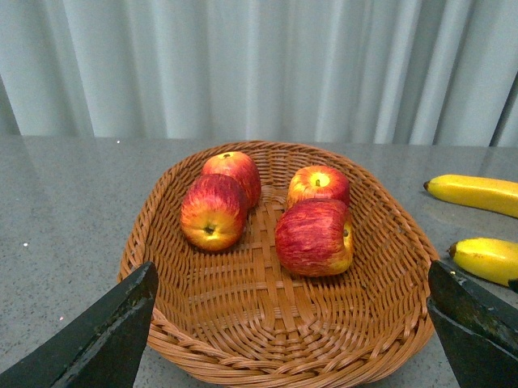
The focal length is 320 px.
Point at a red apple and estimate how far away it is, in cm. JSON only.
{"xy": [313, 230], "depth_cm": 25.6}
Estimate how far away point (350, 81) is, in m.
0.606
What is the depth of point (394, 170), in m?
0.538
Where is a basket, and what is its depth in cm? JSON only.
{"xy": [238, 321], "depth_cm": 24.9}
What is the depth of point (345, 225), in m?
0.276
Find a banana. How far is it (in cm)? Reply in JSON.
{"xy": [484, 193], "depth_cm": 41.6}
